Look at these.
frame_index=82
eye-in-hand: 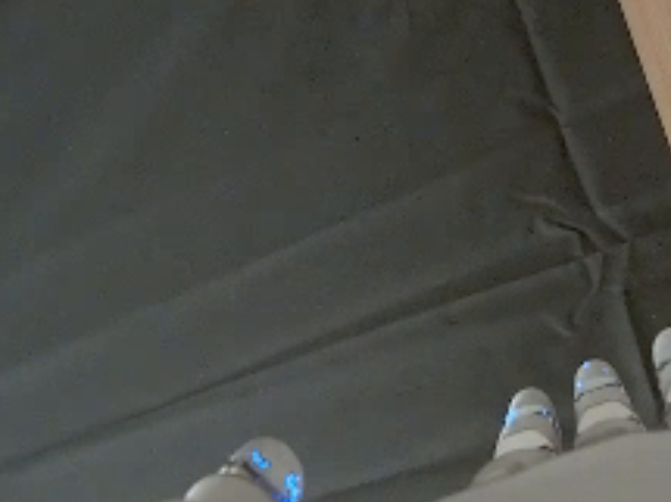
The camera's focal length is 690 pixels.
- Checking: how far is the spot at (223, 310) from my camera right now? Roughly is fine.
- 60 cm
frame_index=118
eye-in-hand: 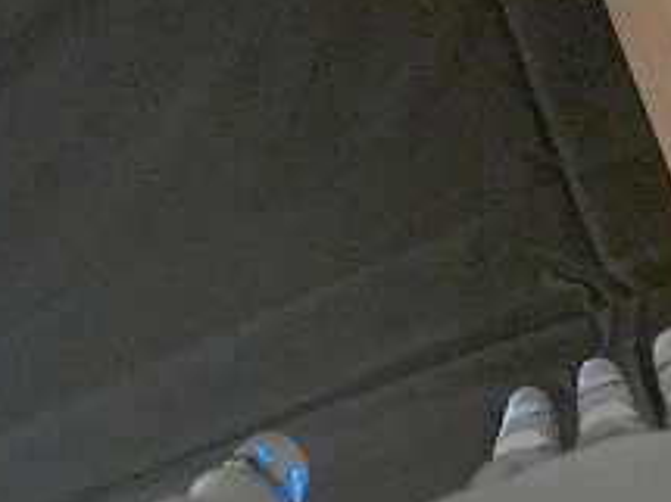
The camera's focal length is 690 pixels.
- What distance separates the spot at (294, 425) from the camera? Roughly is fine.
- 54 cm
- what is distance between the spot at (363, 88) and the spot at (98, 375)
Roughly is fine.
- 31 cm
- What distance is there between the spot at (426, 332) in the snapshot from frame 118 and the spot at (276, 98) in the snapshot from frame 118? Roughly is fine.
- 27 cm
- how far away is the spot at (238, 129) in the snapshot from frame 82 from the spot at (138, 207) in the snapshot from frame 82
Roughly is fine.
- 11 cm
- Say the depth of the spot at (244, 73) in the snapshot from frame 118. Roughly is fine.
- 70 cm
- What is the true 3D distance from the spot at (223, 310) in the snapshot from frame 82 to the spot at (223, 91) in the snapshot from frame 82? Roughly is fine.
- 19 cm
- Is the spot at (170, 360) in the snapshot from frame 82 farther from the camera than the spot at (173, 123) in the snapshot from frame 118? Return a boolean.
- false
